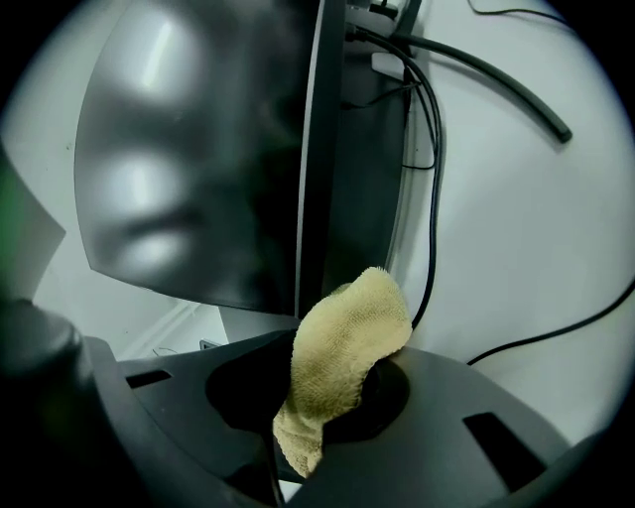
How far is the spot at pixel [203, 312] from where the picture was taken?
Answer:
Approx. 2.30 metres.
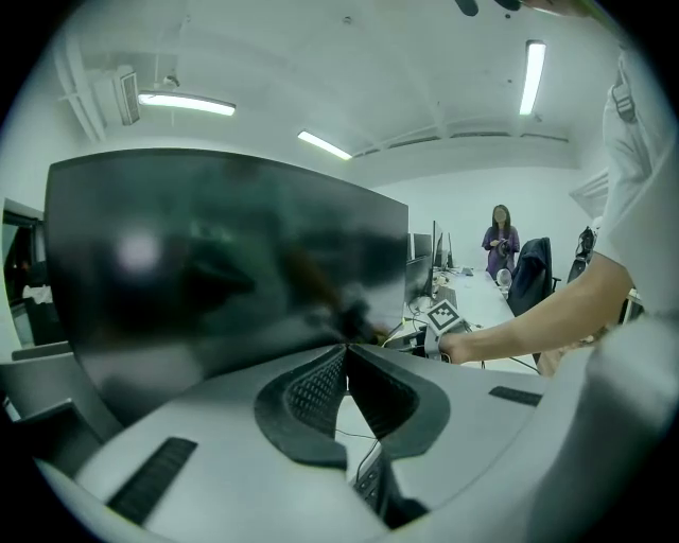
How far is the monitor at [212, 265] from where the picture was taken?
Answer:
Approx. 0.13 metres.
